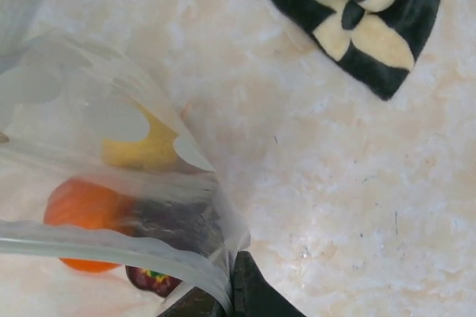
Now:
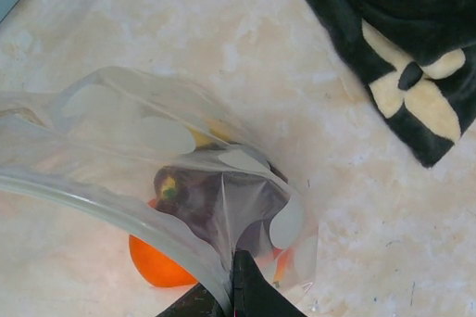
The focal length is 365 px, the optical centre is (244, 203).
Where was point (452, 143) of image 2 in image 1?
[407, 71]
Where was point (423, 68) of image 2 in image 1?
[361, 3]
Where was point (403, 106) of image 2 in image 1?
[351, 45]
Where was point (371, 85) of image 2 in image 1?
[315, 32]
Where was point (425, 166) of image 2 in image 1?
[384, 99]
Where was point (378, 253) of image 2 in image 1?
[356, 192]
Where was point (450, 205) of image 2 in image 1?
[417, 132]
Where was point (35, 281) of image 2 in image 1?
[49, 280]
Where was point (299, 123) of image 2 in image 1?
[255, 85]
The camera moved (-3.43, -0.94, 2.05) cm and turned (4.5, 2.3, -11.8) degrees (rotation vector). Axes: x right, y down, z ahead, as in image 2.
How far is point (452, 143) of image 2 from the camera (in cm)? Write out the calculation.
In image 1: (407, 71)
Lens distortion: small
With the camera's turn undone = (407, 71) rotated by (-4.5, -2.3, 11.8) degrees = (406, 137)
Shift in x = 406 - 452 = -46 px
Pixels from centre = 406 - 244 = 162 px
Depth = (focal length * move right - pixels from centre * move ahead) / shift = (365 * (-3.43) - 162 * 2.05) / (-46) = (-1251.95 - 332.1) / (-46) = -1584.05 / (-46) = 34.4 cm
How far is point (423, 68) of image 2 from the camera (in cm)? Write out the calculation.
In image 1: (361, 3)
Lens distortion: small
With the camera's turn undone = (361, 3) rotated by (-4.5, -2.3, 11.8) degrees = (375, 66)
Shift in x = 375 - 423 = -48 px
Pixels from centre = 375 - 244 = 131 px
Depth = (focal length * move right - pixels from centre * move ahead) / shift = (365 * (-3.43) - 131 * 2.05) / (-48) = (-1251.95 - 268.55) / (-48) = -1520.5 / (-48) = 31.7 cm
